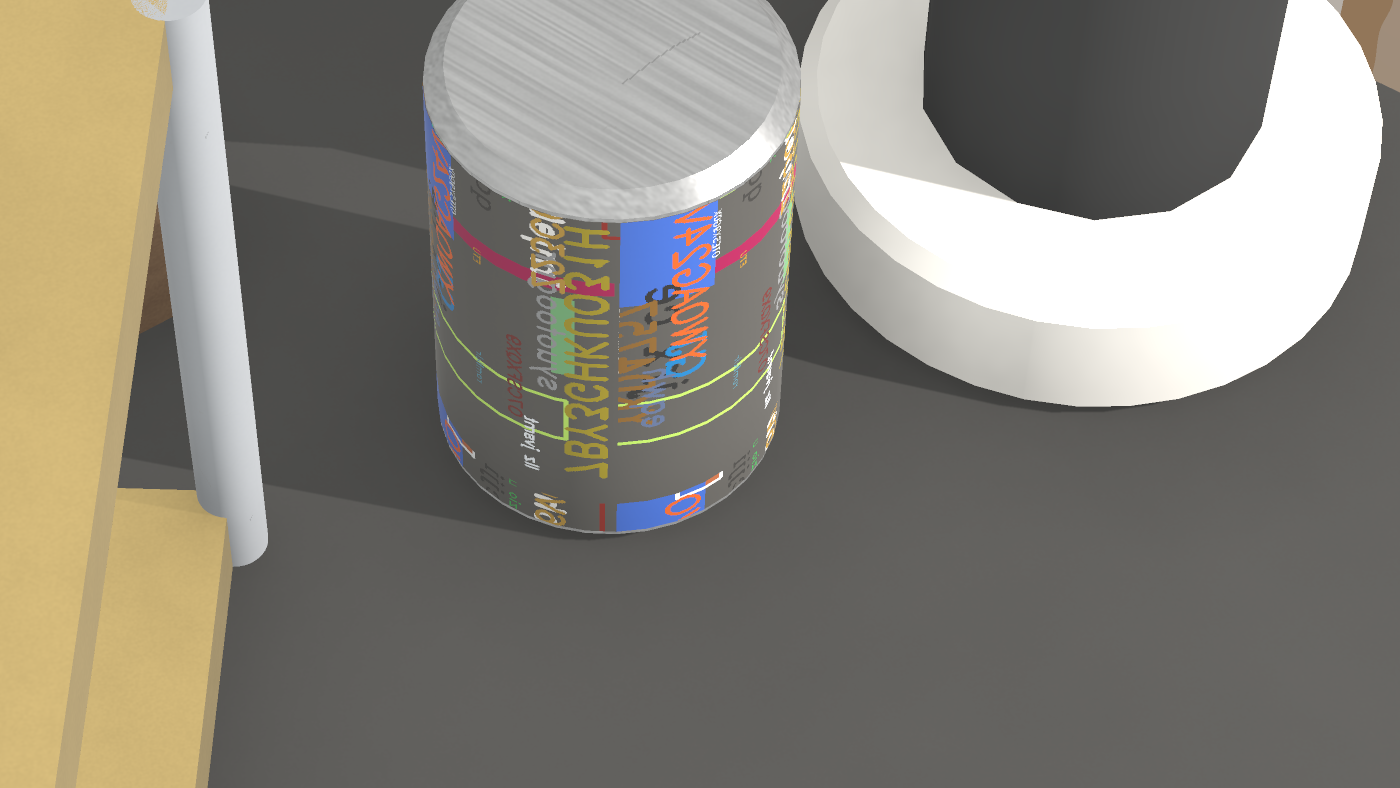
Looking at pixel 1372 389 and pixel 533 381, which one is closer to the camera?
pixel 533 381

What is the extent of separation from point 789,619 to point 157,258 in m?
0.16

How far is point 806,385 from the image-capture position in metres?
0.83

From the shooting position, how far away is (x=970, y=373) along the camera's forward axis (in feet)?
2.70

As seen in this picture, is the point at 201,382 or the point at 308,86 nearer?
the point at 201,382

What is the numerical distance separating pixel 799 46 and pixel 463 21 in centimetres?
16.4

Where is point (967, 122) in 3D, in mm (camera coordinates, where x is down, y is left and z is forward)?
(-58, -57, 813)

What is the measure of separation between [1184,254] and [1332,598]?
3.13 inches

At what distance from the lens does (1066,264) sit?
0.81 metres

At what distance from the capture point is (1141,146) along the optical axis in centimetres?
79.9

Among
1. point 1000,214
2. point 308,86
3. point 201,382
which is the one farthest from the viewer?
point 308,86

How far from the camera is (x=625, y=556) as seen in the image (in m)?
0.80

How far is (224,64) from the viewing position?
885mm

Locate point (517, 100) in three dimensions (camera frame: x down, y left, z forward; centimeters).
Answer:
(-5.7, 3.5, 73.2)

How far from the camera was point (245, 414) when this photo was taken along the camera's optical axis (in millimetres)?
761

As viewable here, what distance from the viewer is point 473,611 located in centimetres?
79.2

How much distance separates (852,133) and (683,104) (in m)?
0.10

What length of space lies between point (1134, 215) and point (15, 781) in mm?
330

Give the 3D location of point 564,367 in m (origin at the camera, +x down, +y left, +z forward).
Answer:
(-0.005, 0.027, 0.757)

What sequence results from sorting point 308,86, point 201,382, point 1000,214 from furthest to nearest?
point 308,86 → point 1000,214 → point 201,382

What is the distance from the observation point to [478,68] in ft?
2.42

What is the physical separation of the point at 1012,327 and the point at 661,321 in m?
0.10

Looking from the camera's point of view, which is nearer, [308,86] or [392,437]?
[392,437]
